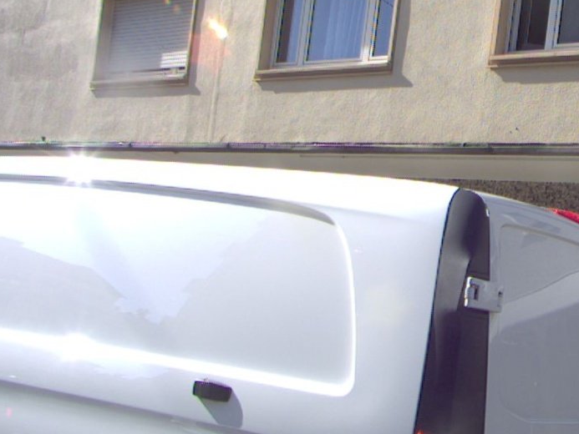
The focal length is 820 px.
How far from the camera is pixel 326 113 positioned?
35.1 feet

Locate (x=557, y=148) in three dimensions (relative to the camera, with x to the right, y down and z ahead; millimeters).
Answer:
(2766, -719, 8319)

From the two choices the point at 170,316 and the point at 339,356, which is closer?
the point at 339,356

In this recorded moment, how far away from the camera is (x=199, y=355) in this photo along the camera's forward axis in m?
2.43

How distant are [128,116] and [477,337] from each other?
39.6ft

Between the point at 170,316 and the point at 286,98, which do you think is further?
the point at 286,98

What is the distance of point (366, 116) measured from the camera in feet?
33.5

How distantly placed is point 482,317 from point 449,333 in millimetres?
87

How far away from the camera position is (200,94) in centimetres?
1248

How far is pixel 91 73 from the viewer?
47.1ft

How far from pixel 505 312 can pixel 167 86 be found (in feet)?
37.4

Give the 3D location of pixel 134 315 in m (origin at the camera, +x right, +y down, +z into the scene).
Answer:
(-0.45, 0.29, 2.65)

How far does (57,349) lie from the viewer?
9.26 feet

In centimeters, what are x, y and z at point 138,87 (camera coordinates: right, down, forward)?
(-213, -183, 1349)

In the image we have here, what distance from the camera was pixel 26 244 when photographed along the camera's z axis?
314 centimetres

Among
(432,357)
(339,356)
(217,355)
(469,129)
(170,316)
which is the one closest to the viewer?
(432,357)

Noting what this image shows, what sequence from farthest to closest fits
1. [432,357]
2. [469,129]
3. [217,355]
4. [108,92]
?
[108,92] → [469,129] → [217,355] → [432,357]

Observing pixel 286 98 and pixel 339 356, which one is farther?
pixel 286 98

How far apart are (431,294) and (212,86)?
34.5 ft

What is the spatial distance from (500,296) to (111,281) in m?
1.34

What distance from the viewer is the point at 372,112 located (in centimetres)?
1017

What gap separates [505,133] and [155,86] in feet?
20.2

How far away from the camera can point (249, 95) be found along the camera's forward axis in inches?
462
